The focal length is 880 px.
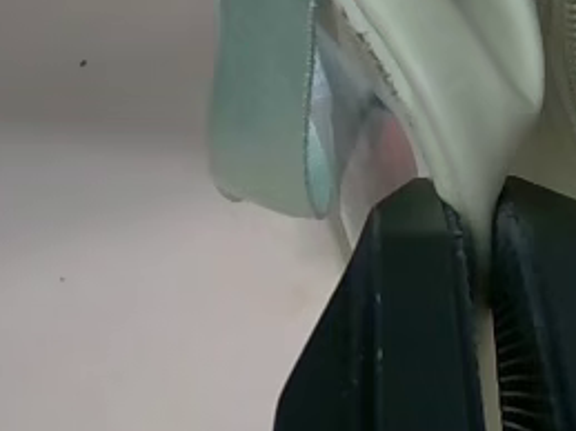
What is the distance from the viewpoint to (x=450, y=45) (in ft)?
0.285

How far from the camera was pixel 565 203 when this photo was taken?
0.083m

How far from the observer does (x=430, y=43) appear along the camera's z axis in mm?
87

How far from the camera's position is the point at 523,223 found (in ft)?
0.263

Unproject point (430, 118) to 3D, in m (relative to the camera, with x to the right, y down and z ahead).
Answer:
(0.014, -0.010, 0.085)

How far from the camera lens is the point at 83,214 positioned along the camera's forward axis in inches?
10.28

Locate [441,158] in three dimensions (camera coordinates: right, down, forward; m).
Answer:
(0.015, -0.006, 0.085)

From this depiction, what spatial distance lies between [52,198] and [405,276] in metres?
0.208

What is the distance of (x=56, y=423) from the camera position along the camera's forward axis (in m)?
0.233

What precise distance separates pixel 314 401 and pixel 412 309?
1.0 centimetres

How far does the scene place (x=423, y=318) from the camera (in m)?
0.069

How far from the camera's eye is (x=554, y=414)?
6.3cm

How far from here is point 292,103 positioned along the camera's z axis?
145 mm

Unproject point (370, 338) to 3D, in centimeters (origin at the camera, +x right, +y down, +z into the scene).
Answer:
(0.7, 1.0, 7.0)
